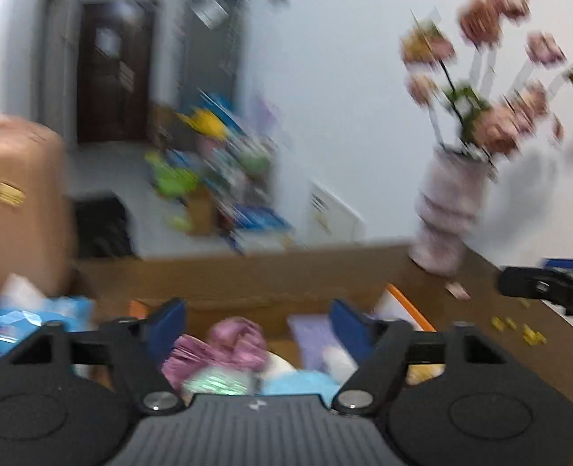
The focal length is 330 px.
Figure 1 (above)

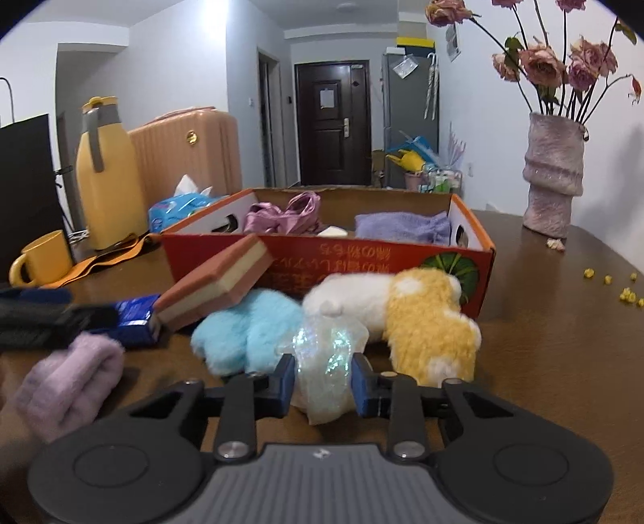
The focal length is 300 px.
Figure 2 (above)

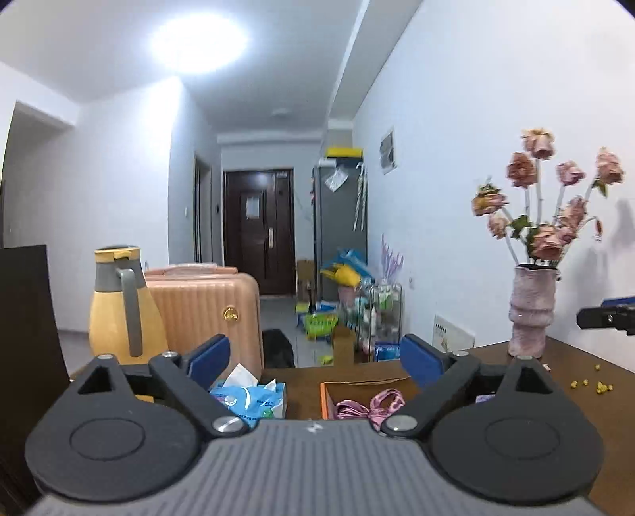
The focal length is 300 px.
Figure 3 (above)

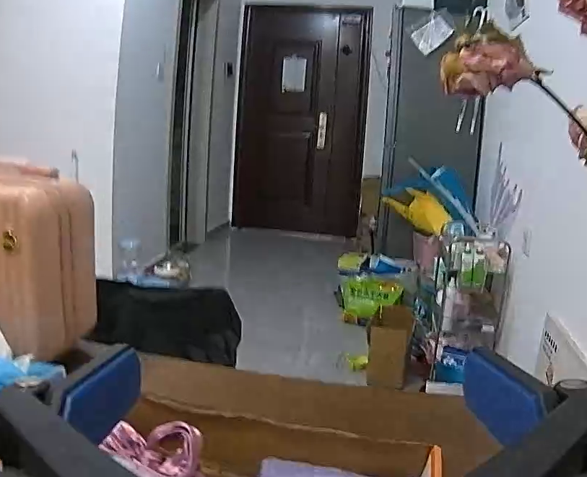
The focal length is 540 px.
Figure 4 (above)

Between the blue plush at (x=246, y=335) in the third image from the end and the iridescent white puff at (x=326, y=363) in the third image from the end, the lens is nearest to the iridescent white puff.
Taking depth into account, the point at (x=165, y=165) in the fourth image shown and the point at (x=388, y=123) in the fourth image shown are 60.1 in apart.
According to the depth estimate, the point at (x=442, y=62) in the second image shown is 75.6 in from the camera.
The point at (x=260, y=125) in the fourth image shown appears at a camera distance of 189.9 in.
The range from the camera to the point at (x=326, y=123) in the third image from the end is 164.7 in.
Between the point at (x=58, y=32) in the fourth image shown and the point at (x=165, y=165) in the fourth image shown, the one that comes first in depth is the point at (x=58, y=32) in the fourth image shown.
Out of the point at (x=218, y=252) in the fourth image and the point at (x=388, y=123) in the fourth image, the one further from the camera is the point at (x=218, y=252) in the fourth image.
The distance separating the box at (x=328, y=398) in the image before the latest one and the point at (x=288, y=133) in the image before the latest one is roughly 180.5 in.
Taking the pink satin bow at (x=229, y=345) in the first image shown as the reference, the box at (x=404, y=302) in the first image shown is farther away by 3.1 in.
